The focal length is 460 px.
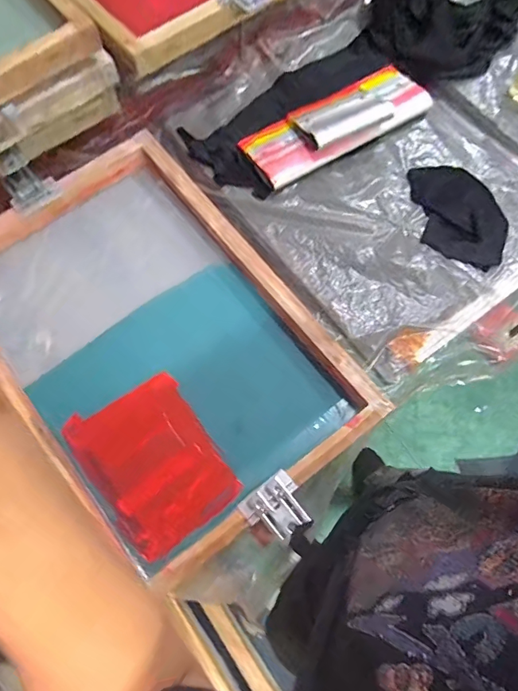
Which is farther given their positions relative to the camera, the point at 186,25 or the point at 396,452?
the point at 396,452

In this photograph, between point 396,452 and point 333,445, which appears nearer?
point 333,445

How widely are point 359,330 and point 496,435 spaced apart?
42.73 inches

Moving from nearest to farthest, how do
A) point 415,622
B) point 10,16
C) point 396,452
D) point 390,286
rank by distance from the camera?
point 415,622, point 390,286, point 10,16, point 396,452

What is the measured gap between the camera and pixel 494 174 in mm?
877

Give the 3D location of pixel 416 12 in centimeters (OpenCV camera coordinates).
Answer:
(31.4, -64.8, 98.9)

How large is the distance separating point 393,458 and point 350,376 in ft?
3.323

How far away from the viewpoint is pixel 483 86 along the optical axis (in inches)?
37.57

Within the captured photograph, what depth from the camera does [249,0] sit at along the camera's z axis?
881 mm

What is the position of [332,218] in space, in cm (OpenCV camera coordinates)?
(13.1, -21.7, 84.2)

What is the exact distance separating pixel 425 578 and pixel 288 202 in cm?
70.3

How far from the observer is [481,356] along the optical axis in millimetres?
774

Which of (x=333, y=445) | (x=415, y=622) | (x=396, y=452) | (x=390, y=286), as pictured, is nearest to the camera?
(x=415, y=622)

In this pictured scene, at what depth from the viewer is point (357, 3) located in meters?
1.081

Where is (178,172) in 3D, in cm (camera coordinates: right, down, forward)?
(-14.2, -29.6, 84.8)

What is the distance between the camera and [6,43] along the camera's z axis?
0.888 meters

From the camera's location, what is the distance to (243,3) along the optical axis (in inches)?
34.87

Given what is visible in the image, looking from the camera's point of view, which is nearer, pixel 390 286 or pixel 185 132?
pixel 390 286

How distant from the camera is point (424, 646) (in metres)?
0.220

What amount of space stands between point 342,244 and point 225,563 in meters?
0.557

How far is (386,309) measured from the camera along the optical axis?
77.4cm

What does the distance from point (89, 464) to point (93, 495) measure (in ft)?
0.156

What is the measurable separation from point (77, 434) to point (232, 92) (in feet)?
2.397
